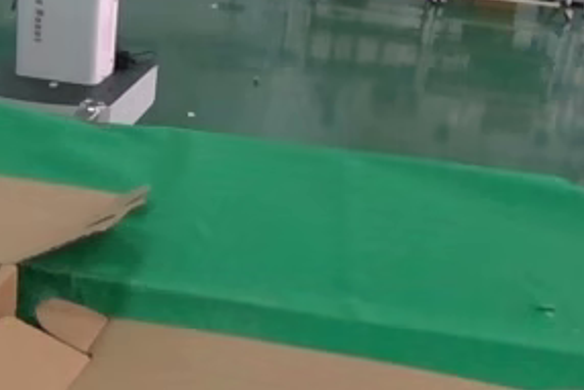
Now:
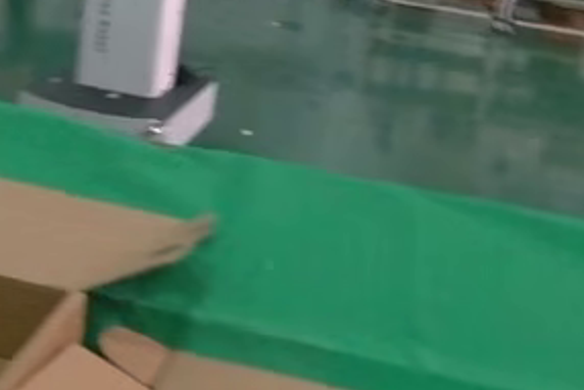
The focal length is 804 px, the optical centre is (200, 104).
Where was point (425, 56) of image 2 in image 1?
[363, 29]
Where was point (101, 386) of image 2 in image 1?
[37, 356]
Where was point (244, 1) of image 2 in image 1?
out of view
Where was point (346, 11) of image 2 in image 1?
out of view
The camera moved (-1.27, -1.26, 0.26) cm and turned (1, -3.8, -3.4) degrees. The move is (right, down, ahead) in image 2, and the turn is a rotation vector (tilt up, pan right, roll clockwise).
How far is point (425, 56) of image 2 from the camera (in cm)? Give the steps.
In image 1: (363, 29)
Lens distortion: small
Without the rotation = (363, 29) rotated by (-1, 3.8, 3.4) degrees = (423, 54)
Disparity in x = 423 - 425 = -2 px, too small to triangulate
Depth: about 511.0 cm
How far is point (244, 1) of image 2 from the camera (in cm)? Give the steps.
In image 1: out of view, so can't triangulate
Depth: about 601.0 cm
